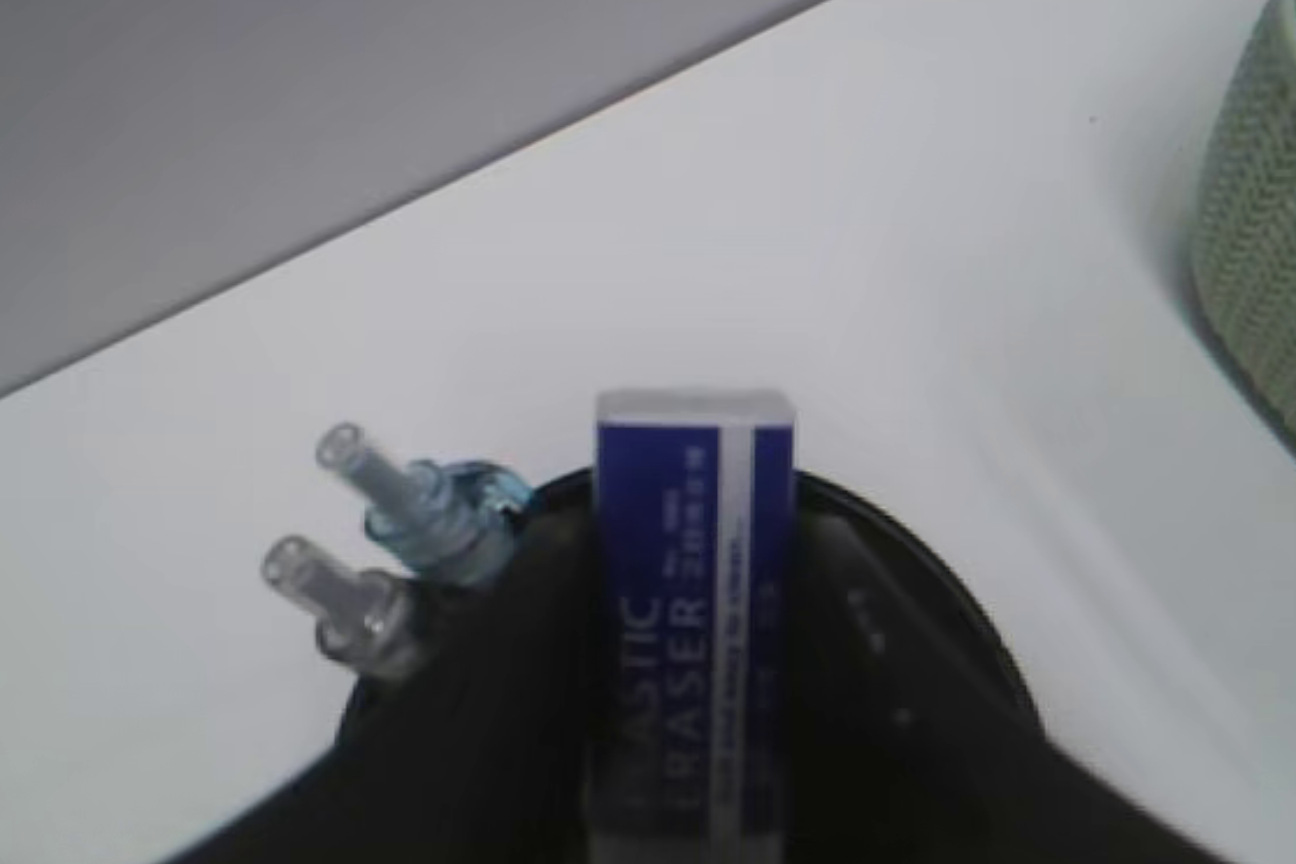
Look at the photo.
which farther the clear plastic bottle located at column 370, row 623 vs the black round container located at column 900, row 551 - The black round container
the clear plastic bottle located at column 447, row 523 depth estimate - 126 mm
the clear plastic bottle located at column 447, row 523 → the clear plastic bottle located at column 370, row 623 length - 13 mm
